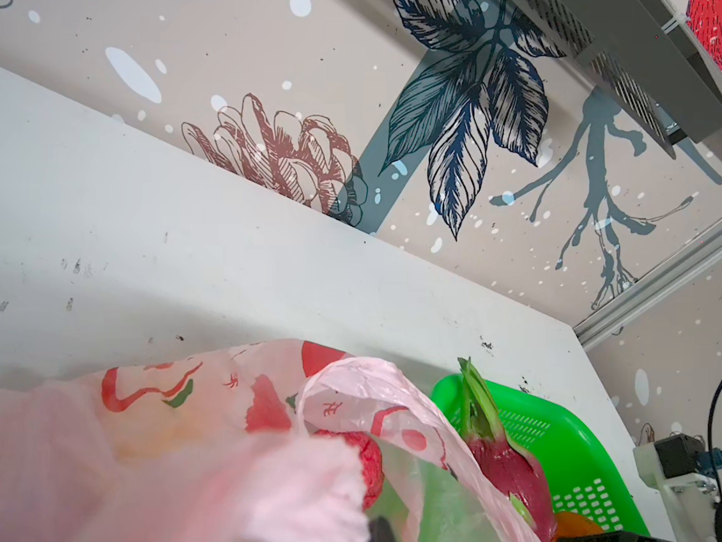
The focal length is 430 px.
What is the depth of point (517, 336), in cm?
76.0
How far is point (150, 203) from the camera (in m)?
0.45
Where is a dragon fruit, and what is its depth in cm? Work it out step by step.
Location: (508, 465)
Endpoints: (463, 397), (554, 533)
Size in the image = sqrt((554 - 463)**2 + (533 - 397)**2) = 164 px
True size ~ 13.9 cm
Distance = focal length * true size / size in the image = 430 * 13.9 / 164 = 36.4 cm
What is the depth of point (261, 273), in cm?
48.2
